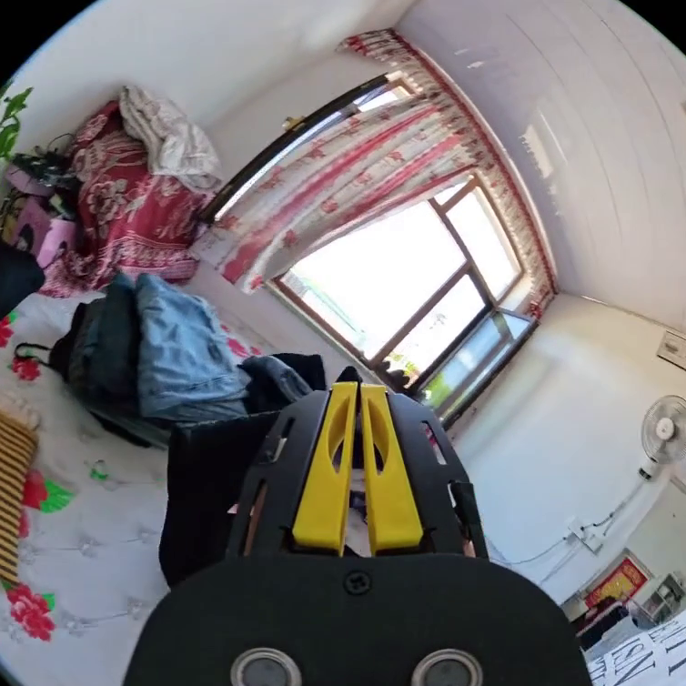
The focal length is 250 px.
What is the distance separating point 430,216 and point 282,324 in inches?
80.32

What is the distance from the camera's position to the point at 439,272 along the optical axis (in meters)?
2.954

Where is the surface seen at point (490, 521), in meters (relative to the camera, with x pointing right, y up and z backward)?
(1.553, -1.840, -1.944)

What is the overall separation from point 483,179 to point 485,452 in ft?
10.518

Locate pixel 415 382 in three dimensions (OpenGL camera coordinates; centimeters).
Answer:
(98.8, -52.6, -336.1)

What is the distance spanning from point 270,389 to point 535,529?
270.2 cm

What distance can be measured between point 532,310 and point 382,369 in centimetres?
230.8

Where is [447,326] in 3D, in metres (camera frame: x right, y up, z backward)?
(1.371, 0.252, -3.214)

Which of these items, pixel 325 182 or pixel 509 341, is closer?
pixel 325 182

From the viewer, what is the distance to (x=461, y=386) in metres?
3.236

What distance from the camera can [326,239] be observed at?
2.275 meters

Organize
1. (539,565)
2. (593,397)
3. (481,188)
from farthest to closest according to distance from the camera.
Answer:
(481,188), (593,397), (539,565)

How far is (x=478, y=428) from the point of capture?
2.772 meters

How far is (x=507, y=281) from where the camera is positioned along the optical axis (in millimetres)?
3145

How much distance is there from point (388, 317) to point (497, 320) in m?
1.617

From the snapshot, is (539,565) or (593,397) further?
(593,397)

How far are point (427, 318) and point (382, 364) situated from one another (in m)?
0.815

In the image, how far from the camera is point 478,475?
2.399 m

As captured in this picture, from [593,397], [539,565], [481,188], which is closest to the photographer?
[539,565]

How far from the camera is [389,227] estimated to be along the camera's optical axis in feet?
8.606

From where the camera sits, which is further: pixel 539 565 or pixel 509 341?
pixel 509 341

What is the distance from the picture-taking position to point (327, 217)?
2201mm

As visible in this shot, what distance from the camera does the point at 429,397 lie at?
329.2cm
